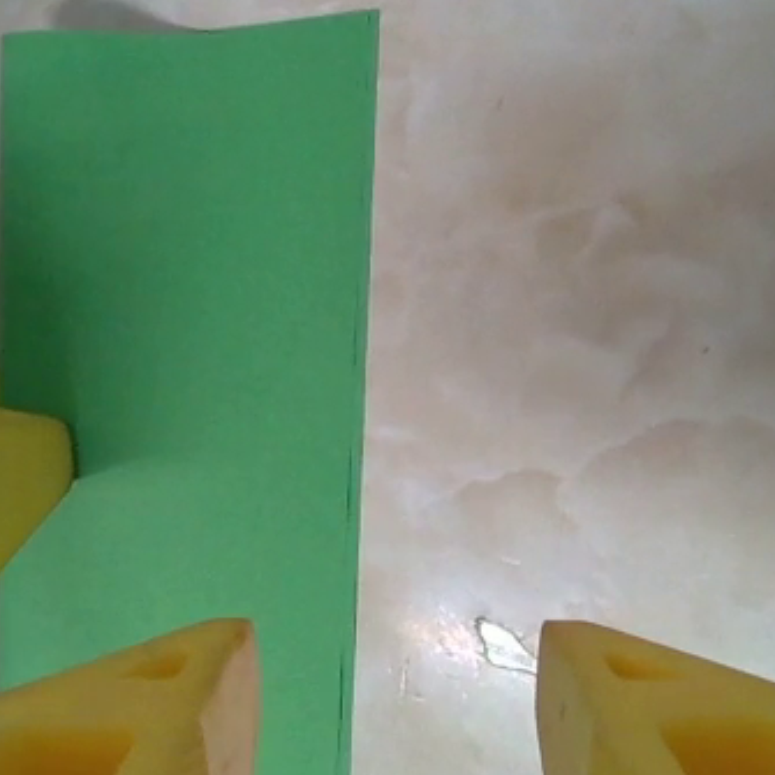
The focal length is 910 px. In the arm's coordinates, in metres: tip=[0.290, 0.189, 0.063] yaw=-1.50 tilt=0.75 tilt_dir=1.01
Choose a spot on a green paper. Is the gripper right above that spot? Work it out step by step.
Green paper: pixel (190, 167)
Spot straight below the gripper: (612, 545)
Offset right in the image ≈ -0.086 m
Offset up in the image ≈ 0.062 m
Image right, in the arm's axes = (cos(yaw), sin(yaw)) = (cos(-1.50), sin(-1.50)) = (0.071, -0.997)
Image up, in the arm's axes = (-sin(yaw), cos(yaw)) = (0.997, 0.071)
Move = offset right × image right + offset up × image up = -0.086 × (0.071, -0.997) + 0.062 × (0.997, 0.071) = (0.056, 0.090) m
Goal = tip + move = (0.290, 0.189) + (0.056, 0.090) = (0.346, 0.279) m
Length of the move = √(0.056² + 0.090²) = 0.106 m
Lined up (within 0.02 m)? 0.106 ≥ 0.02, so no
